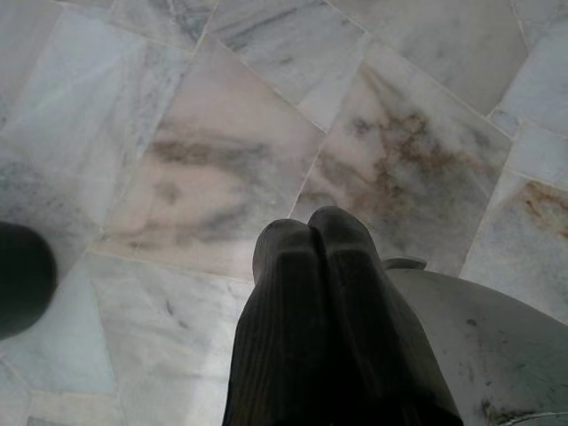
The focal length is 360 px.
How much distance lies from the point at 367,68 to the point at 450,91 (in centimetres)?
15.5

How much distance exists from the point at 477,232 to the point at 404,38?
378 millimetres

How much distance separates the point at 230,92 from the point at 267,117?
89 millimetres

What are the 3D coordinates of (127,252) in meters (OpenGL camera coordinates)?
(-0.298, -0.073, -0.673)

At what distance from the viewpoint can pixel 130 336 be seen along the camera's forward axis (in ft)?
2.176

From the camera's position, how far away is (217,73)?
693 millimetres

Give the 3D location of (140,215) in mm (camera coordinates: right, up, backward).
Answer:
(-274, -4, -676)

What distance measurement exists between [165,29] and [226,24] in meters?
0.125

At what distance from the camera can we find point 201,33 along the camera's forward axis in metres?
0.708

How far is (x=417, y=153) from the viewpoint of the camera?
643 mm

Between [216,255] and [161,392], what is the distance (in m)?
0.266

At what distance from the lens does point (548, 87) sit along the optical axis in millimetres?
644

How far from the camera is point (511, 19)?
0.664 meters

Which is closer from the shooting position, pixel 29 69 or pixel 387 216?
pixel 387 216

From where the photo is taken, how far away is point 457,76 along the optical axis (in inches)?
25.85

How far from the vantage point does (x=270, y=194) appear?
65.3cm

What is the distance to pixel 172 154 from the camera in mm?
682

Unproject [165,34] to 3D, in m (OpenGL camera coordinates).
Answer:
(-0.242, 0.357, -0.716)

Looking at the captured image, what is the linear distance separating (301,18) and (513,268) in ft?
1.953
